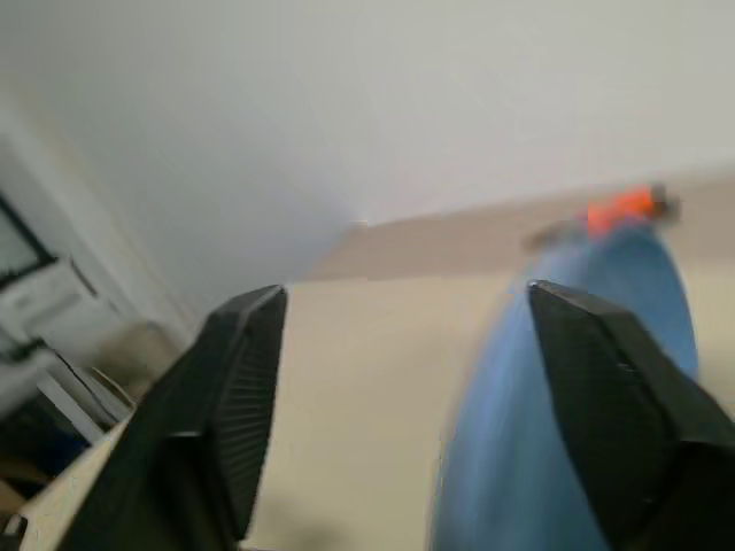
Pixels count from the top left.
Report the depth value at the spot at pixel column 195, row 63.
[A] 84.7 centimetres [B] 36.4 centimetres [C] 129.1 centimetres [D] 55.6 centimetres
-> [A]
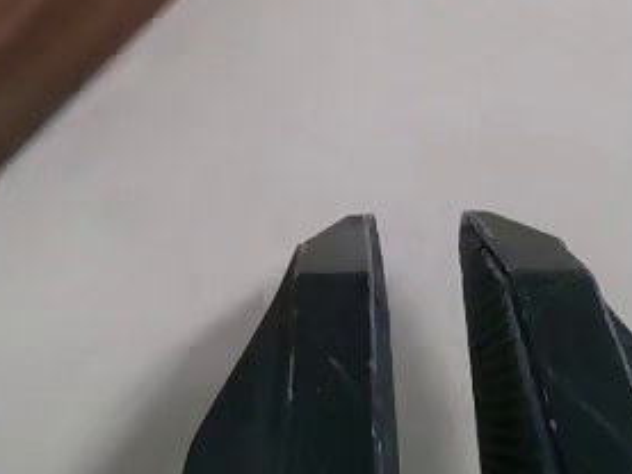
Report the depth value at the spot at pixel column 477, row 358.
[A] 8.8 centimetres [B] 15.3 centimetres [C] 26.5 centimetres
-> [A]
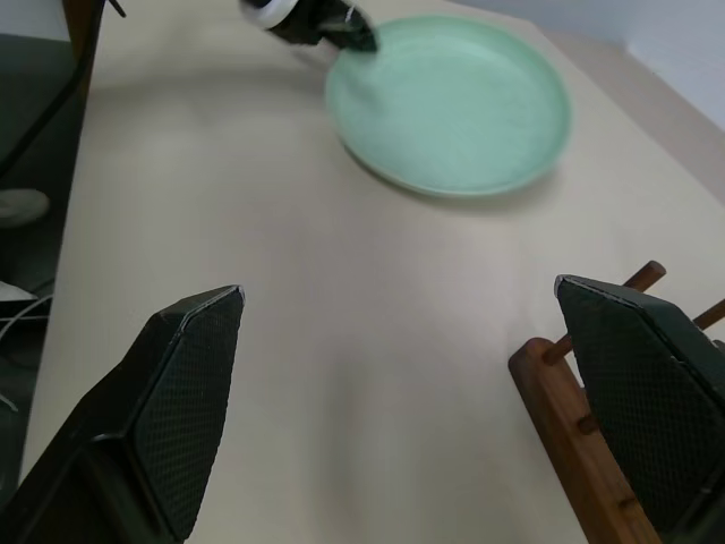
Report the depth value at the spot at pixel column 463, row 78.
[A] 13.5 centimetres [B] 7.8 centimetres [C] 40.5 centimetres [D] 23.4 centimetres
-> [C]
